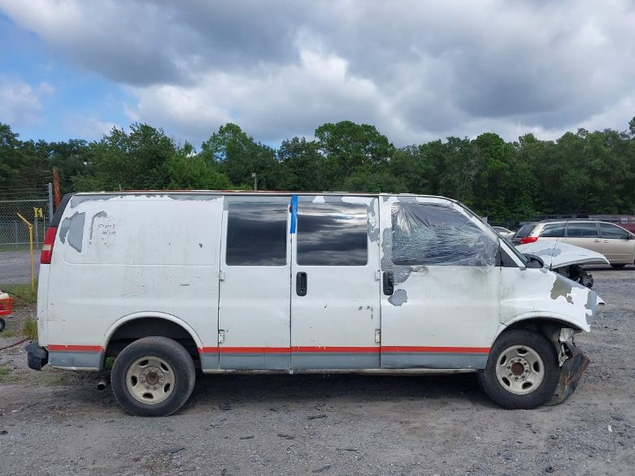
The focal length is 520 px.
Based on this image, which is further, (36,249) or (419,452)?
(36,249)

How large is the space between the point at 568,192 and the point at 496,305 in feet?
195

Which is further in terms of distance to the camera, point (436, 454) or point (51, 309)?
point (51, 309)

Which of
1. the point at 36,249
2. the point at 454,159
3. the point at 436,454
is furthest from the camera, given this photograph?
the point at 454,159

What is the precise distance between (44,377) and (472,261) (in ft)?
16.8

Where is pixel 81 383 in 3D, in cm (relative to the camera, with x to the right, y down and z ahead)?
(-270, 167, 599)

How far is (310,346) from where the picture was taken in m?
4.92

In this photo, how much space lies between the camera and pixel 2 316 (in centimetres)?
906

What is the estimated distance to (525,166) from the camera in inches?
2439

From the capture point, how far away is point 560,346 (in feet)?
16.6

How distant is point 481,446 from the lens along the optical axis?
4272 millimetres

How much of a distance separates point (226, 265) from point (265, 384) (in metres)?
1.71

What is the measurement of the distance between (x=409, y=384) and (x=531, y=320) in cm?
153

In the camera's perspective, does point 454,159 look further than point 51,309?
Yes

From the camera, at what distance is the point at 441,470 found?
153 inches

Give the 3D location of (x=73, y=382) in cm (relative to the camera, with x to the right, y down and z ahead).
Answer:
(-281, 167, 603)

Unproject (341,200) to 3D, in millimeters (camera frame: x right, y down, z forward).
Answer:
(242, -375, 5201)

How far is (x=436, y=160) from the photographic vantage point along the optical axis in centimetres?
6058

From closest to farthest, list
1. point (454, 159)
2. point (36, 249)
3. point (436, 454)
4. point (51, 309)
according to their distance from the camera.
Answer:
point (436, 454) < point (51, 309) < point (36, 249) < point (454, 159)

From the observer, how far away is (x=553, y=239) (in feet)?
54.3

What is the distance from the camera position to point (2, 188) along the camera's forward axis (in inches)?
2016

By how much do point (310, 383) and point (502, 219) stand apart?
54532 millimetres

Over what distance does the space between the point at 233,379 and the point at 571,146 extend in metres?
61.7
